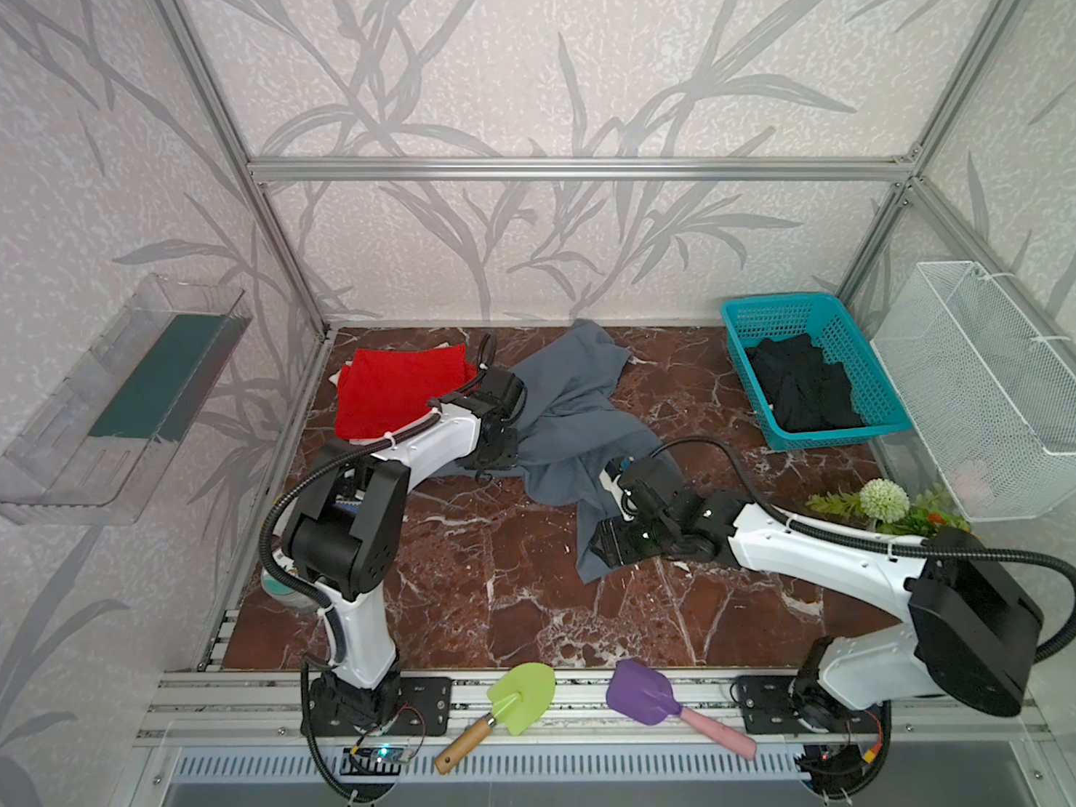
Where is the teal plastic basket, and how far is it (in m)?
(811, 376), 1.108 m
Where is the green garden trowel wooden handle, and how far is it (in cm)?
(520, 696), 74.9 cm
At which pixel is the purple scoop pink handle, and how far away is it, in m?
(640, 692), 0.750 m
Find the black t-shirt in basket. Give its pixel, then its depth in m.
(803, 392), 1.051 m
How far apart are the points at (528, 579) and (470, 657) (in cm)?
14.2
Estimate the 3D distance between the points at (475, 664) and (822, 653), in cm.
47.4
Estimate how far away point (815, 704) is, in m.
0.645
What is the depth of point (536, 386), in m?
1.104
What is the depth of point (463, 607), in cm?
84.3
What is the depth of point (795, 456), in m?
1.019
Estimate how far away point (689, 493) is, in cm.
66.9
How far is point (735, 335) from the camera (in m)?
1.082
